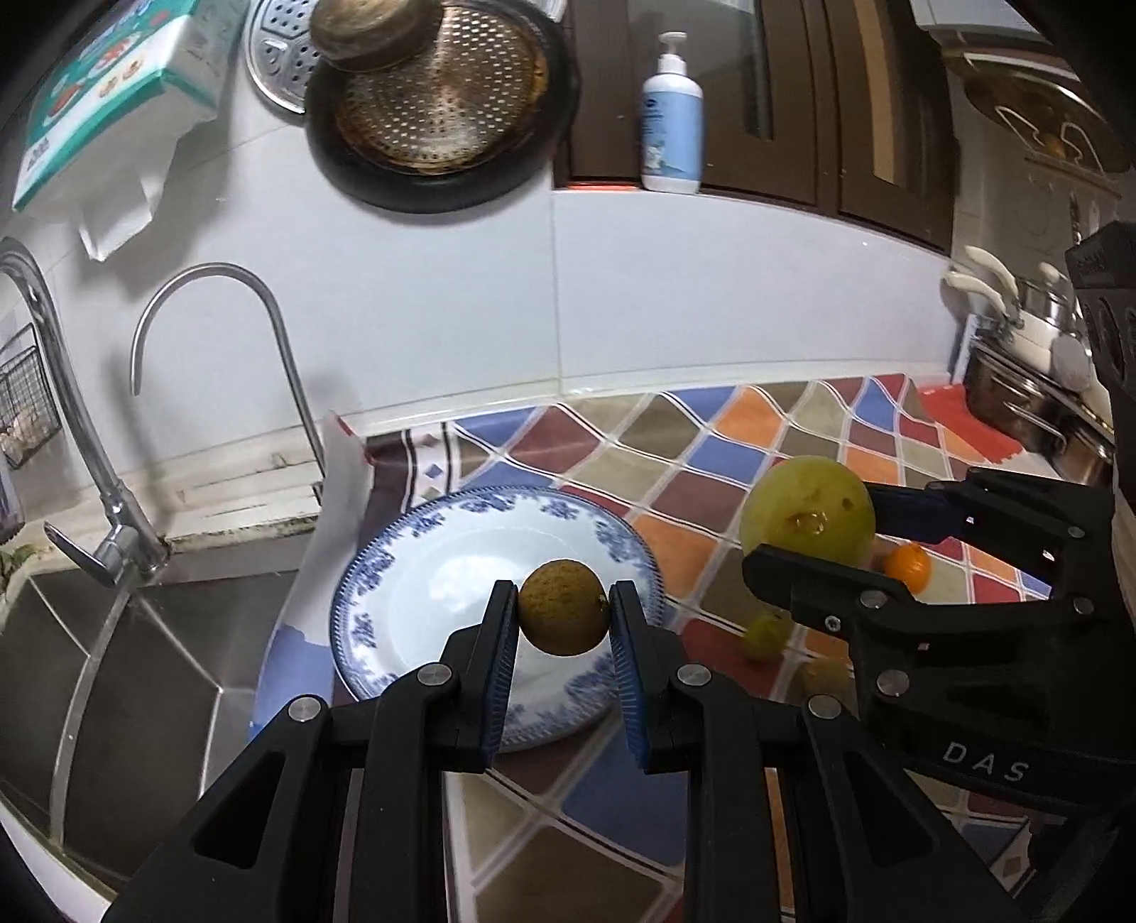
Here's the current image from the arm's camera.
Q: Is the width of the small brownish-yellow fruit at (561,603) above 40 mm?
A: No
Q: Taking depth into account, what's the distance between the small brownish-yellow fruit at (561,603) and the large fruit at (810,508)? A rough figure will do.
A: 81 mm
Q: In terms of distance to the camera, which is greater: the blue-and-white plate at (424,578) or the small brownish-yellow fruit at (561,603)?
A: The blue-and-white plate
